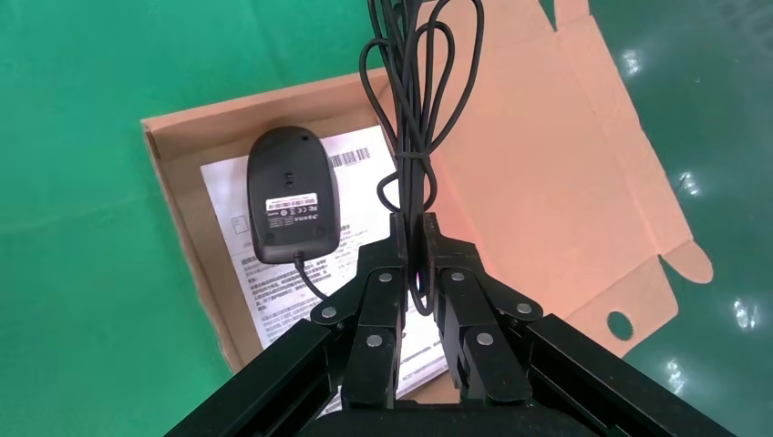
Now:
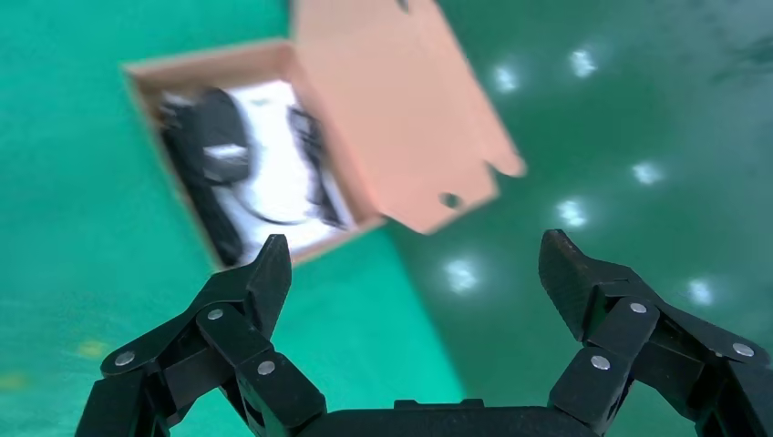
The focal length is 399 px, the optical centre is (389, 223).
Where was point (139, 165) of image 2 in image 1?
[155, 269]
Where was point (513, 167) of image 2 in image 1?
[701, 265]
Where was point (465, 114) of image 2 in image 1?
[635, 183]
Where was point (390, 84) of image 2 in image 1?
[536, 138]
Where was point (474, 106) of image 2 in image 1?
[646, 170]
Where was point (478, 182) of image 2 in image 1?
[656, 293]
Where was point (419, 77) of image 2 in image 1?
[575, 128]
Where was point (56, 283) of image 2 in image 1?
out of view
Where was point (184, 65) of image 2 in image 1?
[233, 110]
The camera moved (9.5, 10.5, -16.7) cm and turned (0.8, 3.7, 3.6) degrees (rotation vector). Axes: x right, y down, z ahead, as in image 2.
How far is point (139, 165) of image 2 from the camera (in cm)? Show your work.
Match in image 1: (155, 269)
Lens distortion: small
With the camera's turn undone = (155, 269) rotated by (-0.8, -3.7, -3.6) degrees = (122, 293)
Parallax in y = 293 - 165 = 128 px
Pixels from centre = 293 - 223 = 70 px
Depth = (focal length * move down - pixels from centre * move ahead) / parallax = (399 * 10.5 - 70 * (-16.7)) / 128 = (4189.5 - (-1169)) / 128 = 5358.5 / 128 = 41.9 cm
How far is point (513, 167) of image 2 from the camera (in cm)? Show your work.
Match in image 1: (701, 265)
Lens distortion: small
With the camera's turn undone = (701, 265) rotated by (-0.8, -3.7, -3.6) degrees = (664, 251)
Parallax in x = 664 - 513 = 151 px
Pixels from centre = 664 - 389 = 275 px
Depth = (focal length * move right - pixels from centre * move ahead) / parallax = (399 * 9.5 - 275 * (-16.7)) / 151 = (3790.5 - (-4592.5)) / 151 = 8383 / 151 = 55.5 cm
